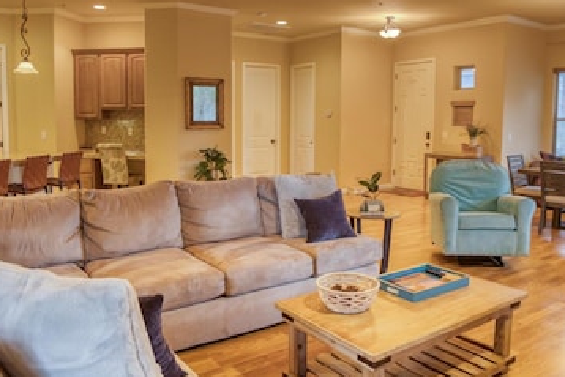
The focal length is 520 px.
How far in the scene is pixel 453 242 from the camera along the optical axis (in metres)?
4.64

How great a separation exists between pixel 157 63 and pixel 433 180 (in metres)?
4.04

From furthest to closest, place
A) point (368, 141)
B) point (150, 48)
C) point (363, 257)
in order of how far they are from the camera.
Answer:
1. point (368, 141)
2. point (150, 48)
3. point (363, 257)

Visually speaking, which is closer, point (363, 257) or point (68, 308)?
point (68, 308)

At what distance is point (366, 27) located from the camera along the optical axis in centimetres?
864

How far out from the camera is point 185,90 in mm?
7036

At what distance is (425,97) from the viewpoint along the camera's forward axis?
881 centimetres

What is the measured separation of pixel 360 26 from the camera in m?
8.52

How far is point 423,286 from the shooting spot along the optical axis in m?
2.74

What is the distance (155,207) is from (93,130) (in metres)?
5.38

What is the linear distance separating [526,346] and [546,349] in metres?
0.11

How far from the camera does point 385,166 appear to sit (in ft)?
31.1

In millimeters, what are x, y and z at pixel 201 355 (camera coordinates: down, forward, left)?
(965, 3082, 467)

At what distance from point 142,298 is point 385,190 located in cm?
794

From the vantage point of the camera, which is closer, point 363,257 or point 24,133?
point 363,257

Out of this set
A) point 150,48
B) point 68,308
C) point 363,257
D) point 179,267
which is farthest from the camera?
point 150,48

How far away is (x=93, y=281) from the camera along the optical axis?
1.38 metres

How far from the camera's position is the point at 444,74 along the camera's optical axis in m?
8.46

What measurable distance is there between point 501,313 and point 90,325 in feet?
6.97

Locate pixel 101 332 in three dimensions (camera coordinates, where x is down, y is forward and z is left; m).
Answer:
(0.36, 1.34, 0.45)

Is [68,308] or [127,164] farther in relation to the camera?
[127,164]

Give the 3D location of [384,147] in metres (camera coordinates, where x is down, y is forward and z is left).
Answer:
(-0.76, 9.47, -1.88)

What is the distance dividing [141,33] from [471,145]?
17.4 feet
